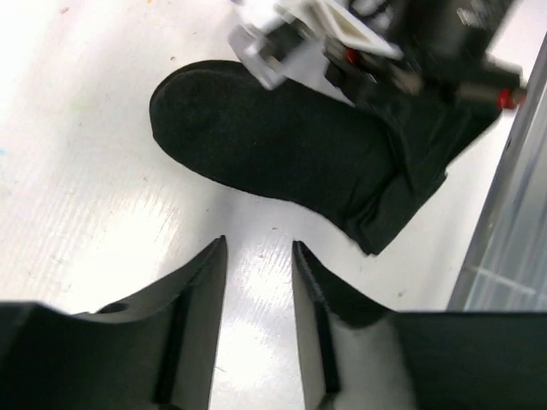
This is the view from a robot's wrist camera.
Tell me: the point at x=213, y=340 or the point at x=315, y=91, which is nearer the camera? the point at x=213, y=340
Distance to the point at x=277, y=36 exceeds distance to the point at x=186, y=336 by how much? 6.6 centimeters
If you measured straight from the point at x=213, y=340 to the point at x=186, y=336 with a ruler, what would you get? 4.1 centimeters
Quick one: depth of the point at x=352, y=251? 26.4 centimeters
Please tell me the depth of the point at x=120, y=182 as seen from the camera. 23.1 centimeters
